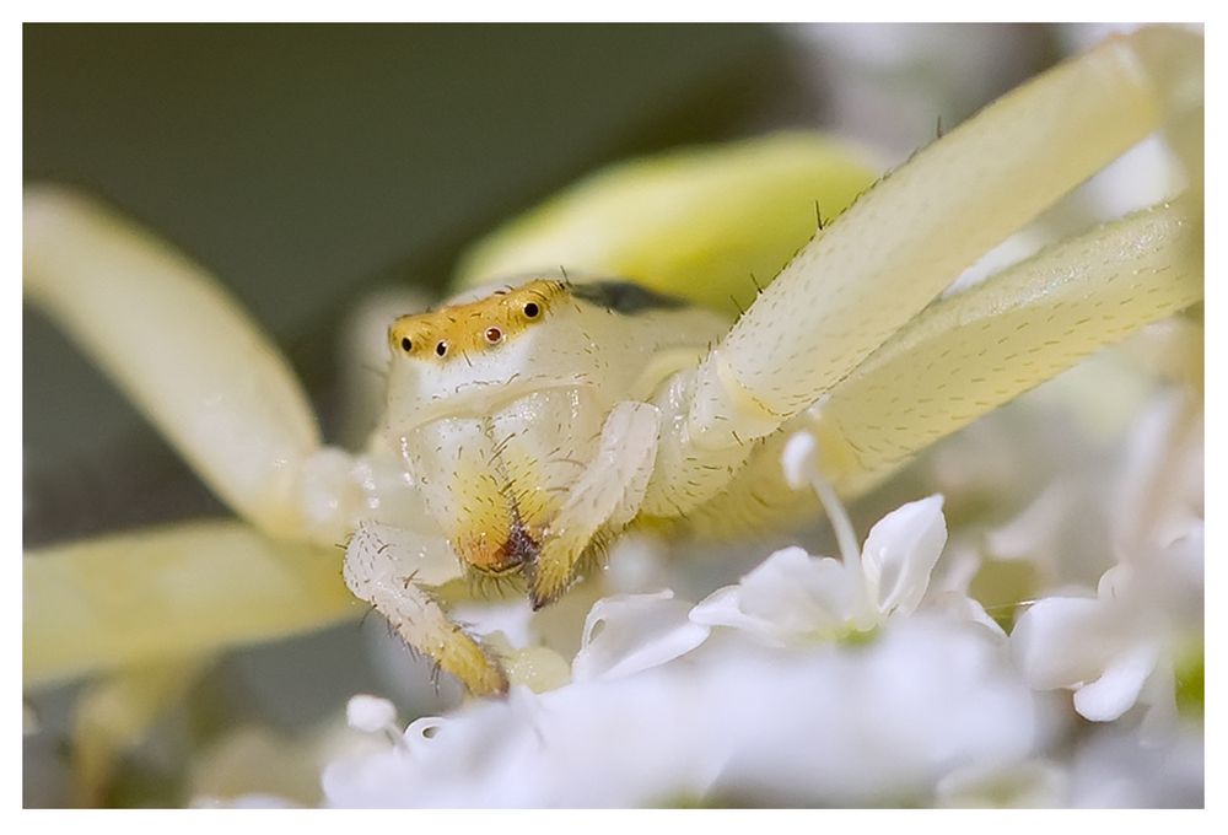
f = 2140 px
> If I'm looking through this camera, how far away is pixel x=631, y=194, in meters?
0.027m
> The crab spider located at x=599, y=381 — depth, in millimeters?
20mm
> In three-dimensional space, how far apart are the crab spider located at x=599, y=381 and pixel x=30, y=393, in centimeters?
0.7cm
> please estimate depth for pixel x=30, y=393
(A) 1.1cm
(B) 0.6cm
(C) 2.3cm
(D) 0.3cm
C
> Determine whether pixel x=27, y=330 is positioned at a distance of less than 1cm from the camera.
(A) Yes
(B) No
B
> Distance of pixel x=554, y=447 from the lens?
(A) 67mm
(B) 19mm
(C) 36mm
B
